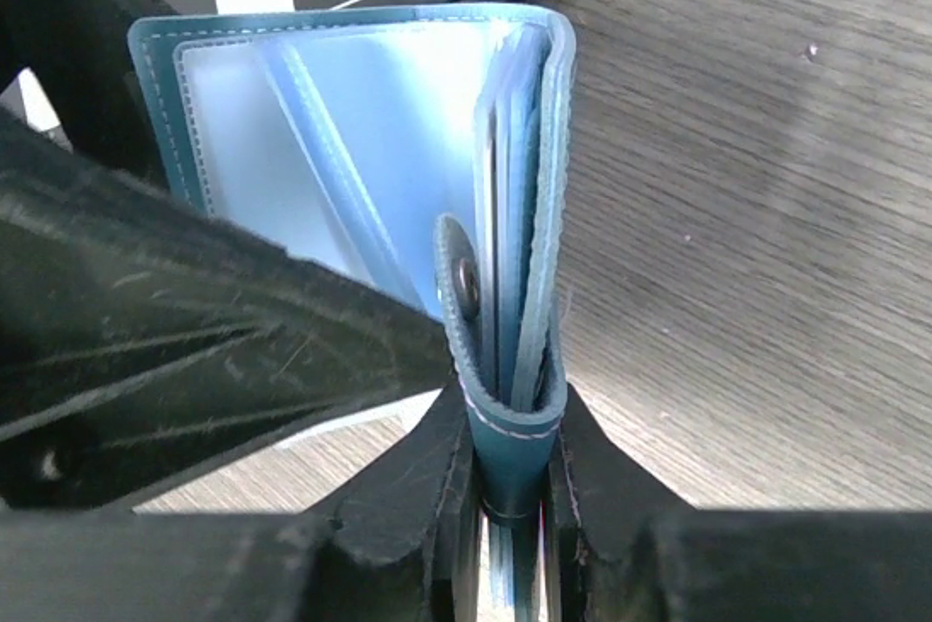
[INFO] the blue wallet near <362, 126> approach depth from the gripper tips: 5 cm
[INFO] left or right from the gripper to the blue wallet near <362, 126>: left
